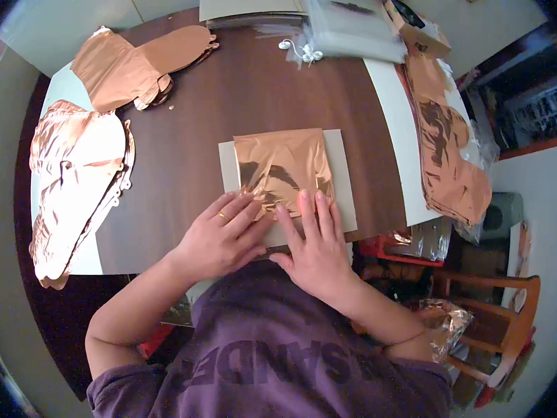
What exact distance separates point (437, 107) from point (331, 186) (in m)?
0.344

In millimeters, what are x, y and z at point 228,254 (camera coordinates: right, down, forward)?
(-61, 55, 251)

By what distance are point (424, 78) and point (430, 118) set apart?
10.9 cm

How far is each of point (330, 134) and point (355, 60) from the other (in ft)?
0.660

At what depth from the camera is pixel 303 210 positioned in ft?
0.980

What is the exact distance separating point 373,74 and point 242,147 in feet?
0.999

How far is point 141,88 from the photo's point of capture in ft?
0.907

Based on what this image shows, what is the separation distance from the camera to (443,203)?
13.44 inches

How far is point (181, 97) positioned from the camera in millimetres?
301

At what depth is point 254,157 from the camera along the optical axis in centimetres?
29.8

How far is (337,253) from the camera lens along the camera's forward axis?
0.272 metres

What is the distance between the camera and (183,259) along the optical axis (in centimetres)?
23.6

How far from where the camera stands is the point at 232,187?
0.987ft

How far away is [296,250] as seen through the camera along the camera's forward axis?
0.284m

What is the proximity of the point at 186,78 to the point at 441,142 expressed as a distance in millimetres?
526

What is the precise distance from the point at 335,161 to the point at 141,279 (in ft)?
1.068

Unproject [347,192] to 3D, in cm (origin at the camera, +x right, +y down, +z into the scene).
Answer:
(10.7, -2.5, 32.0)

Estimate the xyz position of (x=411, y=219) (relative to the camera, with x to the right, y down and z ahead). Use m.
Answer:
(0.245, 0.022, 0.339)
